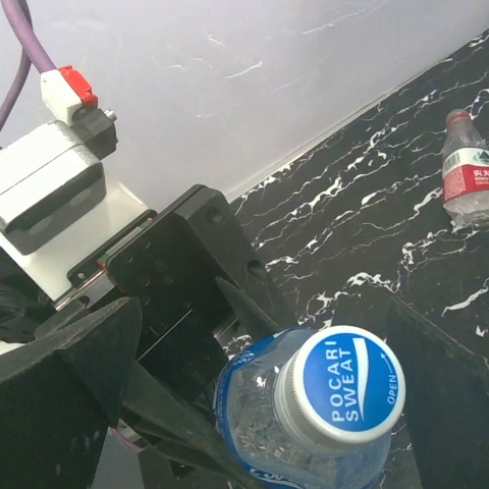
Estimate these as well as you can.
Query: Suppose a robot must pull the blue-and-white cap near [340, 387], not push it, so it ends up further off-centre in the image. Which side of the blue-and-white cap near [340, 387] should the gripper hold, left or right?
A: right
B: left
Result: A
Query: Reading the photo as a north-up map, which of the blue-and-white cap near [340, 387] or the red-labelled bottle near [475, 180] would you reach first when walking in from its northern edge?
A: the blue-and-white cap
B: the red-labelled bottle
Result: B
Query: If this photo were printed on thin paper and held up to a light, would the blue-and-white cap near [340, 387] look to the left or right of the red-labelled bottle near [475, 180] when seen from the back?
A: left
B: right
Result: B
Query: Were the red-labelled bottle near [475, 180] exchanged with an item placed at the very middle of the picture, in which direction, right or left, would the red-labelled bottle near [475, 180] be carried?
A: left
B: right
Result: A
